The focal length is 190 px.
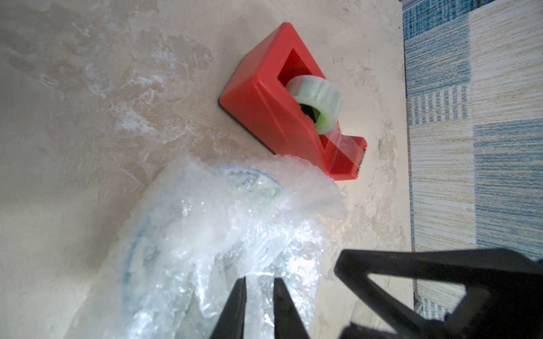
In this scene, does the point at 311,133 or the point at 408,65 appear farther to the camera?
the point at 408,65

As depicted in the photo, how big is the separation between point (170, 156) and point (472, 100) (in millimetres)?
618

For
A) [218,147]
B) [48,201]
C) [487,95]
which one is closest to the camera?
[48,201]

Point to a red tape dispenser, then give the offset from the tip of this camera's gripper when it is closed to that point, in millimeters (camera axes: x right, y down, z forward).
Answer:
(264,102), offset (1, -94, 47)

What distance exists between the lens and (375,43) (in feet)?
1.07

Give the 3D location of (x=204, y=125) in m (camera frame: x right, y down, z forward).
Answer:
(-0.052, -0.032, 0.167)

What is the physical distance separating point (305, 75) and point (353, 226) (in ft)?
0.86

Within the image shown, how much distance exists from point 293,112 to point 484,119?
53.1cm

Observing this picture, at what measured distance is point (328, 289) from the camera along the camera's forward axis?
0.28m

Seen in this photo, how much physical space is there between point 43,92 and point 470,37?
68.9 cm

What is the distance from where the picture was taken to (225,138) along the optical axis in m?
0.18

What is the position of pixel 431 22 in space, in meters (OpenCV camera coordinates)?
(0.409, -0.324, 0.461)

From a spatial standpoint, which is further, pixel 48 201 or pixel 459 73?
pixel 459 73

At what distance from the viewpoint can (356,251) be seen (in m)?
0.11

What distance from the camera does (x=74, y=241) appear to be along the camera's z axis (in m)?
0.12

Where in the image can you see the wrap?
[258,188]

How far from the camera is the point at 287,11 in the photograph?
20.9 cm

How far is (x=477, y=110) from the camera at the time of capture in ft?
1.37

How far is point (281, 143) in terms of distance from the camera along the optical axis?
7.23 inches
